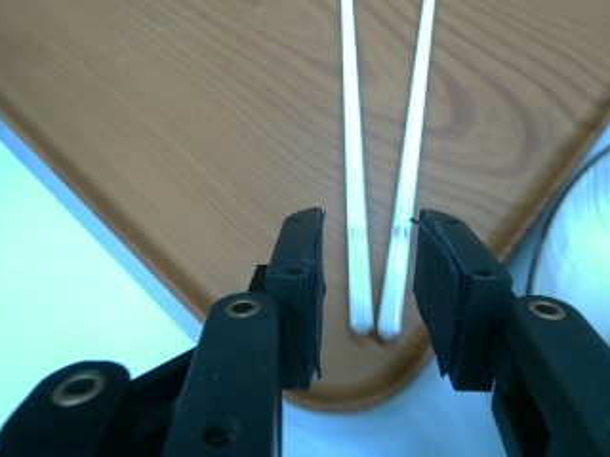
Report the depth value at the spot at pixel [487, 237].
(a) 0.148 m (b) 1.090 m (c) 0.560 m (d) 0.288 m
(a)
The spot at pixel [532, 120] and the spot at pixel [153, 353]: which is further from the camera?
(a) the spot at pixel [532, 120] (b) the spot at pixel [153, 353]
(a)
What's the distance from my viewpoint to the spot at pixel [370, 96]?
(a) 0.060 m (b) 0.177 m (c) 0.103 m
(b)
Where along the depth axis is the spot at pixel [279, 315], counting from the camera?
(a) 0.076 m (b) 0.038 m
(a)
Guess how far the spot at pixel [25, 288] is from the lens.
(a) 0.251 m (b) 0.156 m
(b)
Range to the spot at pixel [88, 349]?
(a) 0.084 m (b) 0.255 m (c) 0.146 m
(c)
